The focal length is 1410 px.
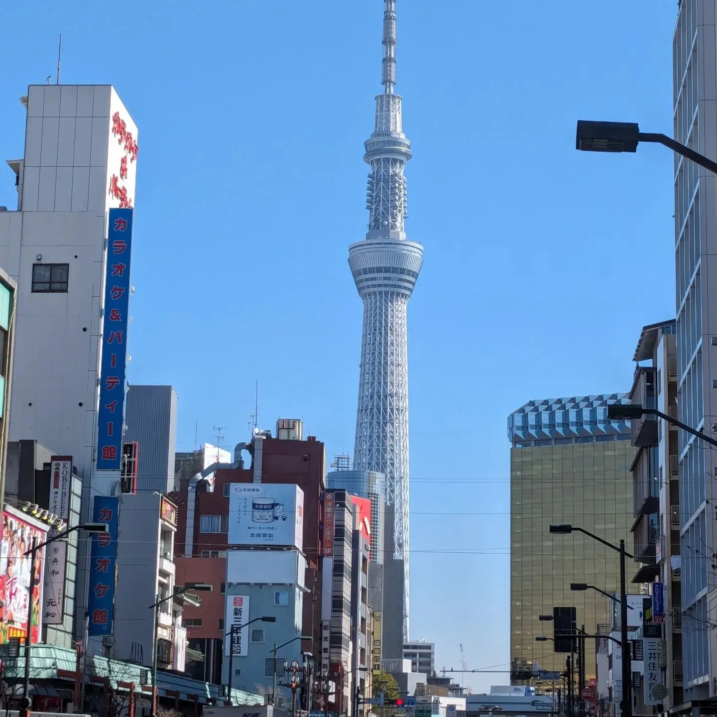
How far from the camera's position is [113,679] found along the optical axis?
7219 centimetres

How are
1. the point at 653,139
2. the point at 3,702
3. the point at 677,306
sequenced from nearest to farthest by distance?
the point at 653,139 < the point at 3,702 < the point at 677,306

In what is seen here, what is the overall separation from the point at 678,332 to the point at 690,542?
1061 cm

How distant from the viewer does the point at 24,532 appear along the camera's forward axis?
232 ft

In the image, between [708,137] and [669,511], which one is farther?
[669,511]

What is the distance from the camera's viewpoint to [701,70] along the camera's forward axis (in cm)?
6038

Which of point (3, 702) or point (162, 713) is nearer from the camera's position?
point (3, 702)

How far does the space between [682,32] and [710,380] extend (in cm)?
1852

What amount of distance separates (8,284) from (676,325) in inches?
1733

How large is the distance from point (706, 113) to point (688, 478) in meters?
16.0

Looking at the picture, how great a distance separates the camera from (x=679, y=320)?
66375 millimetres

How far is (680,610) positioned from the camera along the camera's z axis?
7000cm

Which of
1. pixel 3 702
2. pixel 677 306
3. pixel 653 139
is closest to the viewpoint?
pixel 653 139

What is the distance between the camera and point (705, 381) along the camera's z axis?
57562mm

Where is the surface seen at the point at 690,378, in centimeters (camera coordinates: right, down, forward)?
(1469, 89, 6216)

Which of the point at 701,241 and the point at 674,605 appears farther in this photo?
the point at 674,605

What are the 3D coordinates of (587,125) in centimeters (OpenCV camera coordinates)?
(295, -301, 1812)

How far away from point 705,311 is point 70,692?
35.8m

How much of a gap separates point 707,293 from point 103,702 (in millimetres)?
36338

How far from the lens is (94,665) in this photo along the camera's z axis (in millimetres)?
69875

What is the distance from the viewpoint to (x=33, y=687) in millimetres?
64250

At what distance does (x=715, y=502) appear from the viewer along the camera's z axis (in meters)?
56.2

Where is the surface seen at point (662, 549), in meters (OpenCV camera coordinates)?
(16.75, 10.50, 77.38)
